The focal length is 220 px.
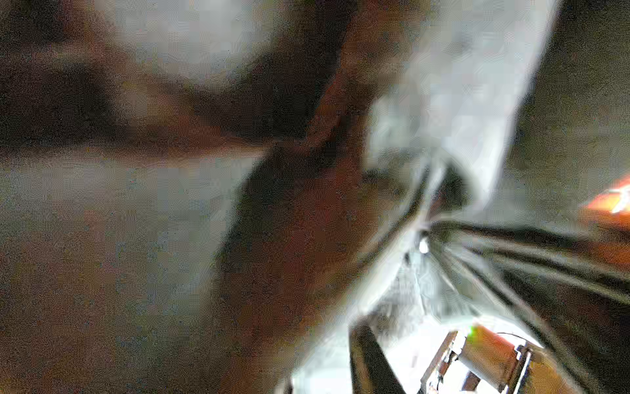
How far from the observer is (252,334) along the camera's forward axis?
0.074 meters

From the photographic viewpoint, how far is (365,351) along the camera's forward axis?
0.233ft

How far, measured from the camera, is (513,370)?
280 millimetres
